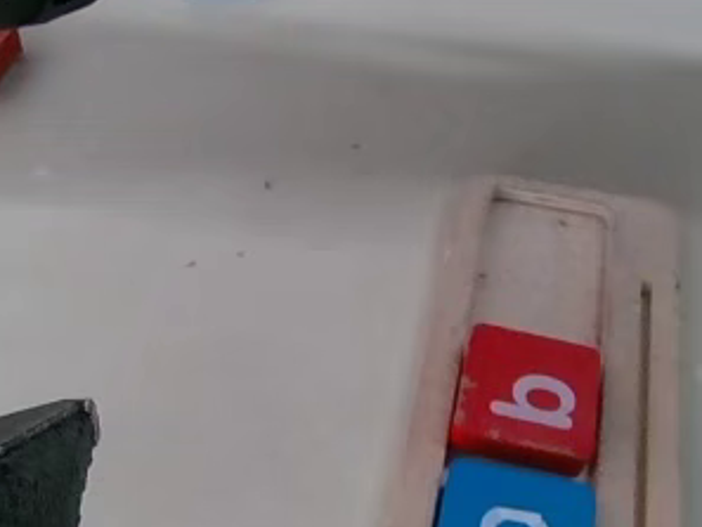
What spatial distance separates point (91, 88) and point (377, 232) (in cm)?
10.2

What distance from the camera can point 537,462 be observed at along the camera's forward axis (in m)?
0.20

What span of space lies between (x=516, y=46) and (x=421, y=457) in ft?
0.54

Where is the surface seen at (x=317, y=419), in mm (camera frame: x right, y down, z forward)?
(-8, 35, 204)

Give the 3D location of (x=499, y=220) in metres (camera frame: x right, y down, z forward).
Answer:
(0.040, -0.011, 0.254)

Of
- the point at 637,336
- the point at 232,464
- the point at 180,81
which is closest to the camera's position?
the point at 232,464

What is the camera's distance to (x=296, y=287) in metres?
0.23

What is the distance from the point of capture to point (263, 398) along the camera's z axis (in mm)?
207

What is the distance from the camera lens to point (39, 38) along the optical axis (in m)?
0.30

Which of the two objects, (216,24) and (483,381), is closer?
(483,381)

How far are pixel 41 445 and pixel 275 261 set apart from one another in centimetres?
15.3

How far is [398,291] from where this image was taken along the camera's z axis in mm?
233

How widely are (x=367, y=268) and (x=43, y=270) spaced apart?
0.265 ft

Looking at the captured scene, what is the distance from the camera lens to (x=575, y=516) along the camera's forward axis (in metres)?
0.18

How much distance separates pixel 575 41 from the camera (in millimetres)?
319

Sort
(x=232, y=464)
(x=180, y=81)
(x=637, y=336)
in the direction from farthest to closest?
(x=180, y=81) > (x=637, y=336) > (x=232, y=464)

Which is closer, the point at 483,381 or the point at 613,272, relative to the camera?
the point at 483,381

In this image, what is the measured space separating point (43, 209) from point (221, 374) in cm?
7.3

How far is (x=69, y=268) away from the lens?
0.23m

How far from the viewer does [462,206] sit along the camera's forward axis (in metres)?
0.25

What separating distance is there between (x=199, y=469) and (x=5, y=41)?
0.531ft

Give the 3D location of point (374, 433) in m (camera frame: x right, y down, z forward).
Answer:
(0.005, 0.038, 0.203)
